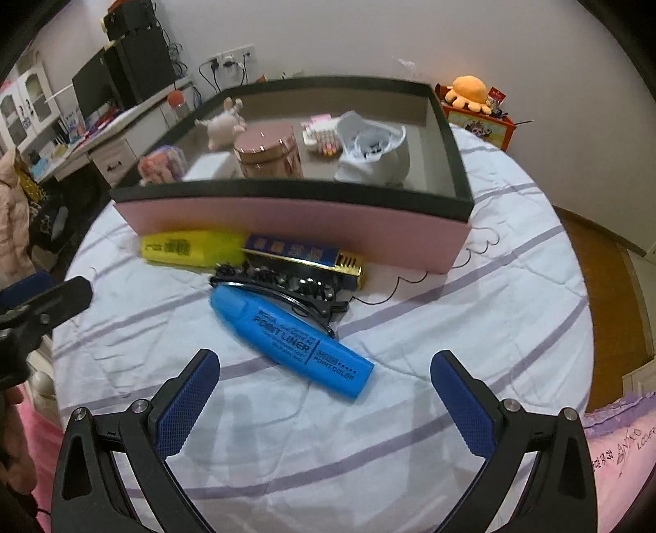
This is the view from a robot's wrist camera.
<question>I want to know how far the blue-and-gold bar located at (304, 256) is from the camera.
a) 209 mm
b) 106 mm
c) 294 mm
d) 148 mm</question>
<answer>d)</answer>
<question>I want to know how far the orange plush located at (472, 92) is from the camera.
a) 611 mm
b) 420 mm</question>
<answer>a)</answer>
<question>I want to know how far the pink round tin located at (269, 150) is from the camera.
a) 151 mm
b) 254 mm
c) 429 mm</question>
<answer>a)</answer>
